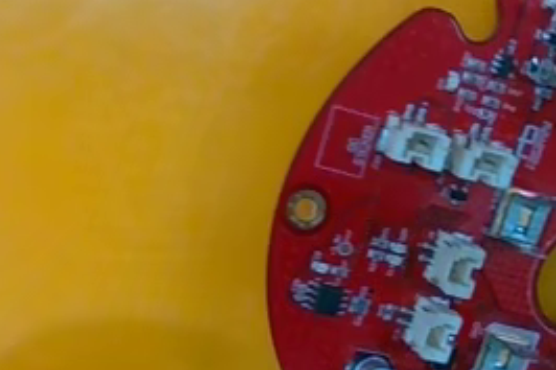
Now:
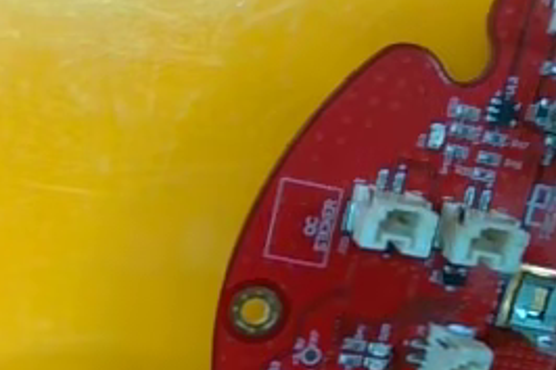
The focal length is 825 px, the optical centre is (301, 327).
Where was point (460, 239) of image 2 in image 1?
[466, 159]
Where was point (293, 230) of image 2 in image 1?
[339, 147]
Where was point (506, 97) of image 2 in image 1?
[507, 54]
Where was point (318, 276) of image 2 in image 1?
[355, 185]
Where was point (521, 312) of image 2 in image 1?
[509, 227]
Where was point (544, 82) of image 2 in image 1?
[536, 45]
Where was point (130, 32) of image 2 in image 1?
out of view
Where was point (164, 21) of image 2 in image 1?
out of view
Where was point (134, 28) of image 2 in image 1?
out of view
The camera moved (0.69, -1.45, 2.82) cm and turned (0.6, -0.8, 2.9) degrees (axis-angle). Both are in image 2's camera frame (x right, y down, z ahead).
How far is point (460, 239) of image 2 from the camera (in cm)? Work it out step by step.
In image 1: (466, 159)
Lens distortion: small
With the camera's turn undone = (466, 159) rotated by (-0.6, 0.8, -2.9) degrees = (469, 159)
Shift in y = 159 - 239 = -80 px
Pixels from centre = 159 - 327 = -168 px
Depth = (focal length × move down - pixels from centre × move ahead) / shift = (825 × (-1.45) - (-168) × 2.82) / (-80) = (-1196.25 - (-473.76)) / (-80) = -722.49 / (-80) = 9.0 cm
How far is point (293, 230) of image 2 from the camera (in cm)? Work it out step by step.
In image 1: (339, 147)
Lens distortion: small
With the camera's turn undone = (339, 147) rotated by (-0.6, 0.8, -2.9) degrees = (342, 154)
Shift in y = 154 - 230 = -76 px
Pixels from centre = 154 - 327 = -173 px
Depth = (focal length × move down - pixels from centre × move ahead) / shift = (825 × (-1.45) - (-173) × 2.82) / (-76) = (-1196.25 - (-487.86)) / (-76) = -708.39 / (-76) = 9.3 cm
